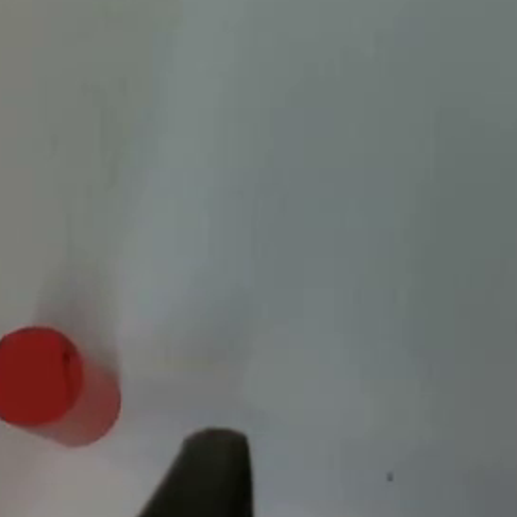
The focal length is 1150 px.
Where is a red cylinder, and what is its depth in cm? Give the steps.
Position in the image: (42, 385)
Edges: (30, 431), (73, 345)
Span in pixels = sqrt((73 - 30)^2 + (431 - 345)^2) = 96 px
Physical span ≈ 2.6 cm
Depth = focal length * physical span / span in pixels = 1150 * 2.6 / 96 = 31.1 cm
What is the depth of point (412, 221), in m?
0.404
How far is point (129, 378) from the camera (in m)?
0.386
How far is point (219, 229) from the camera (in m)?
0.403
